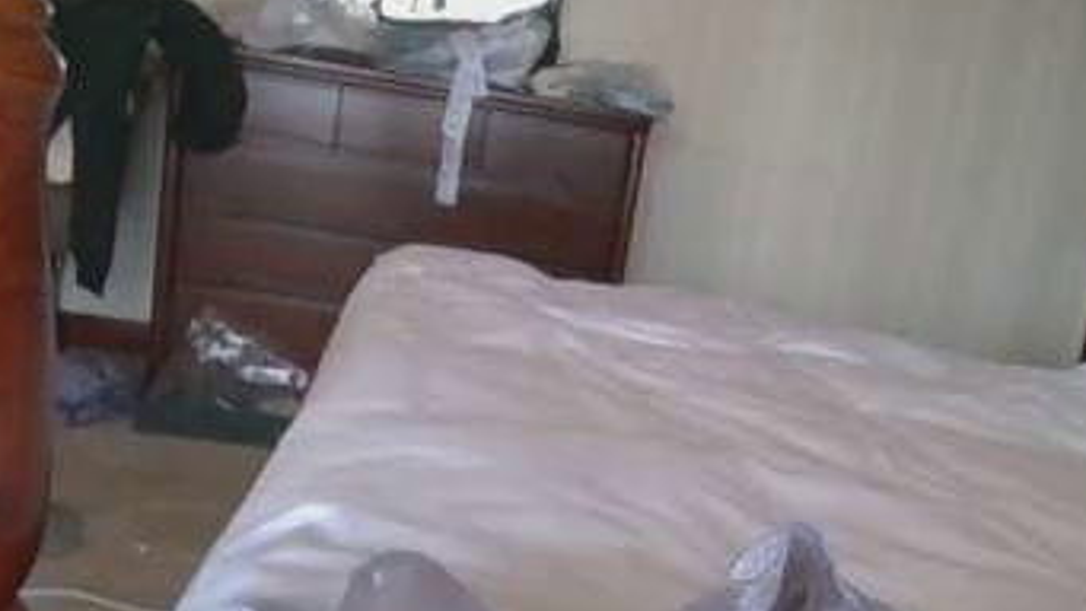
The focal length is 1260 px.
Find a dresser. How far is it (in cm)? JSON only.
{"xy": [275, 221], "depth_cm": 311.9}
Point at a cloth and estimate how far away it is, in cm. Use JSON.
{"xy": [109, 14], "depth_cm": 267.5}
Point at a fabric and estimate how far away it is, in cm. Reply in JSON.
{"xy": [578, 443], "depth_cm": 84.3}
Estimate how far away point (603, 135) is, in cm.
317.0
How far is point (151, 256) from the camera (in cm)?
332.5
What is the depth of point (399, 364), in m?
1.033
